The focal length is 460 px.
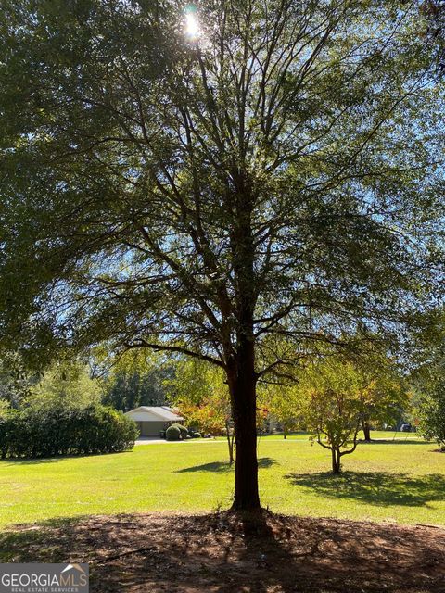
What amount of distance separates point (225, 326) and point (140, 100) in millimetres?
3526

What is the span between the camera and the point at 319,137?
7.68 metres

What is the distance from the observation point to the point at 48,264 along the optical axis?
6.30 metres

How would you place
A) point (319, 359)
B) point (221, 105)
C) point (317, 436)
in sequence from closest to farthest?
point (221, 105)
point (319, 359)
point (317, 436)

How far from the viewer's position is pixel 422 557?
6.53 meters

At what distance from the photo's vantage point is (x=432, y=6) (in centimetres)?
421

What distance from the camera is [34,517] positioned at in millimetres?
10469

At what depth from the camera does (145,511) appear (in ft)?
35.0

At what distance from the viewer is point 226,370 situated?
8.89 meters

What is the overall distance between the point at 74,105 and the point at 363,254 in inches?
176

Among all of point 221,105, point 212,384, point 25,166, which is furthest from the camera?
point 212,384

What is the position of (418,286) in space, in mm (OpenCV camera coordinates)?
(2906, -144, 6887)

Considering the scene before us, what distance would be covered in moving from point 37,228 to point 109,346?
362 centimetres

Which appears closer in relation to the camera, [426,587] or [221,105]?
[426,587]

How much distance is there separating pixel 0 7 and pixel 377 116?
5817 mm

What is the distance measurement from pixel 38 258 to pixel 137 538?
15.0 ft

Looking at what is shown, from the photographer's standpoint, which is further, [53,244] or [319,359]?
[319,359]

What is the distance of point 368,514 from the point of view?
11.0 metres

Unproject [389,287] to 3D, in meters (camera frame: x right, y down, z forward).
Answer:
(2.36, -0.12, 6.56)

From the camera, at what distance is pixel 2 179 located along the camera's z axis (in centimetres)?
586

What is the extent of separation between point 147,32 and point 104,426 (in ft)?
97.9

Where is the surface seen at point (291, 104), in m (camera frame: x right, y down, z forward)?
(1.11, -3.11, 7.50)

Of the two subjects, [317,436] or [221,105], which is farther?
[317,436]
